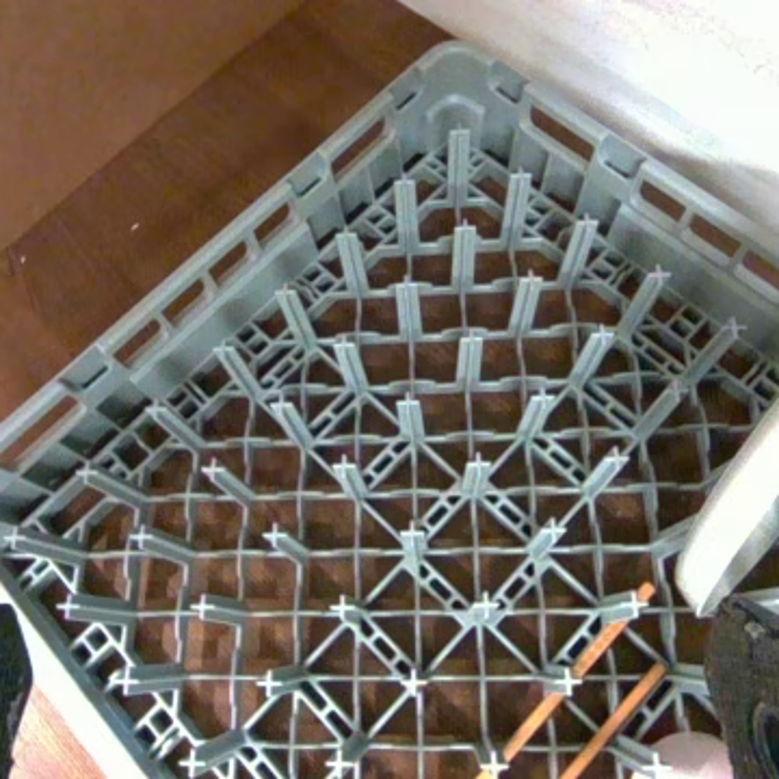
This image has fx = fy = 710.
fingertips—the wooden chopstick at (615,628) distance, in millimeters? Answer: 369 millimeters
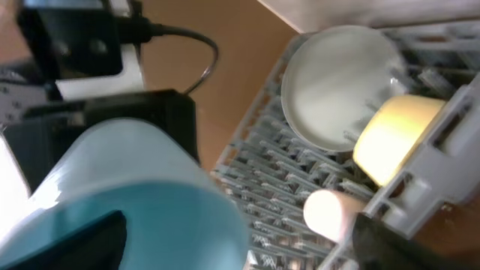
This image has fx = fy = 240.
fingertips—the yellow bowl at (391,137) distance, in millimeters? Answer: 227 millimeters
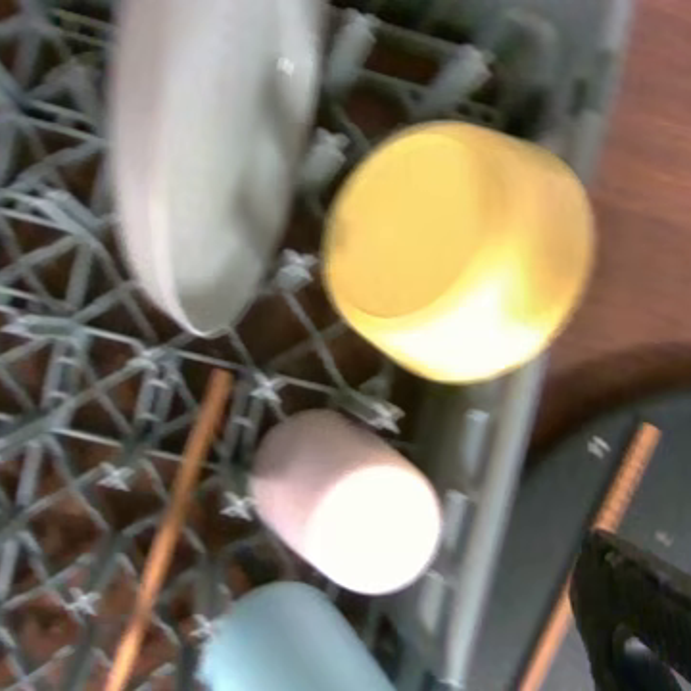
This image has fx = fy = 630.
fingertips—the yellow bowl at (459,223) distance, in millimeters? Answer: 186 millimeters
